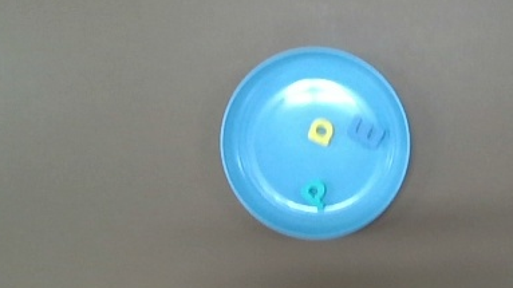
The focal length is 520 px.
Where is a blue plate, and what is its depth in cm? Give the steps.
Location: (314, 130)
Endpoints: (315, 48), (315, 239)
Size in pixels = 239 - 48 = 191 px
True size ≈ 19.8 cm
Depth = focal length · true size / size in pixels = 520 · 19.8 / 191 = 53.9 cm
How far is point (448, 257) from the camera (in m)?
0.56
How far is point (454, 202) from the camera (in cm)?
55.4
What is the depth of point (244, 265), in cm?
57.5
